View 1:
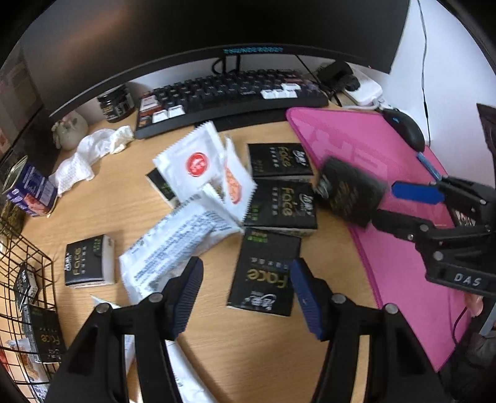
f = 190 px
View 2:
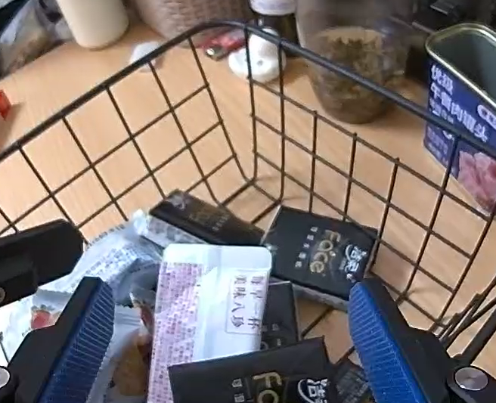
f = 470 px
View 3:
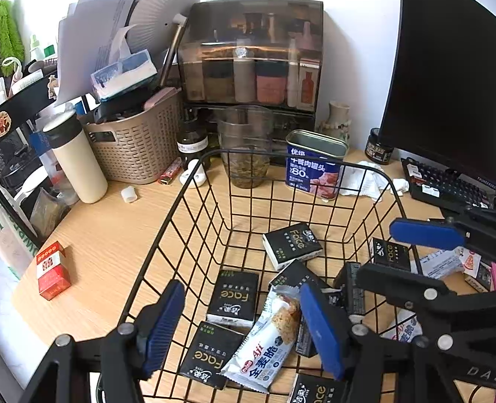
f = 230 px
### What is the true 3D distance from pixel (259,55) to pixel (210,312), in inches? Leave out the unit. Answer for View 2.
10.0

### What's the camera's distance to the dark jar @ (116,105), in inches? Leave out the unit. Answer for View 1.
9.4

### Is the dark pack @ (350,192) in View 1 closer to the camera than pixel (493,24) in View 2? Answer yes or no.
Yes.

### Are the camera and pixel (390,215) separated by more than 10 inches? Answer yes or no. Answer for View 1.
No.

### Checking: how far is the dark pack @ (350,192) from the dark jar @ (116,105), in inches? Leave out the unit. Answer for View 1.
14.6

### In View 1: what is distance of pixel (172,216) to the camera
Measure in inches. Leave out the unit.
5.8

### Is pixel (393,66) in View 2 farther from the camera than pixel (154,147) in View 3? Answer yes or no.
No.

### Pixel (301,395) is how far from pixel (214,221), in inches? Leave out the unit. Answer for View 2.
4.8

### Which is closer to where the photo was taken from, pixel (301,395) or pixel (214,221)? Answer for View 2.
pixel (301,395)

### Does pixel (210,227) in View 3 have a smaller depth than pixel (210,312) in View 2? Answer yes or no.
No.

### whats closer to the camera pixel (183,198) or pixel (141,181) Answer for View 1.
pixel (183,198)

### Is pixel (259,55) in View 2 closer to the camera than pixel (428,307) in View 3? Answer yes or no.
No.

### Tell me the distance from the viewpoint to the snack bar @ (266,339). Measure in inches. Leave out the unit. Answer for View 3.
6.7

